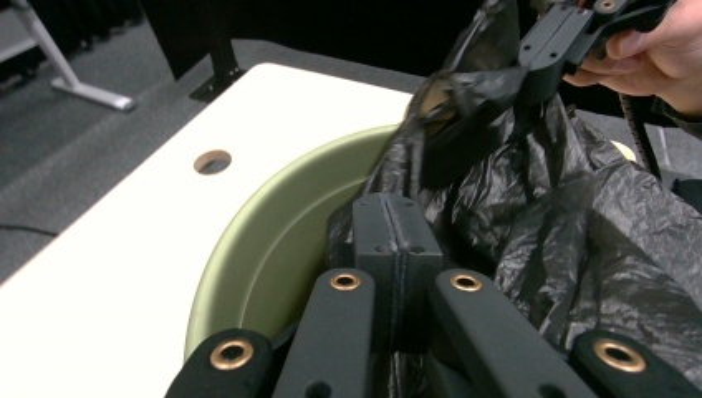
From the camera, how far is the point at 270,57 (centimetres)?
168.5 cm.

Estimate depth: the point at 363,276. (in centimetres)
7.2 cm.

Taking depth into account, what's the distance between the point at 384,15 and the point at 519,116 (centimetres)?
125.5 cm.

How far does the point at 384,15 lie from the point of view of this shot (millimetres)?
1260 mm.

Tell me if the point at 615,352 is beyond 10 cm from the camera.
No.

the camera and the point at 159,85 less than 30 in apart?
No.

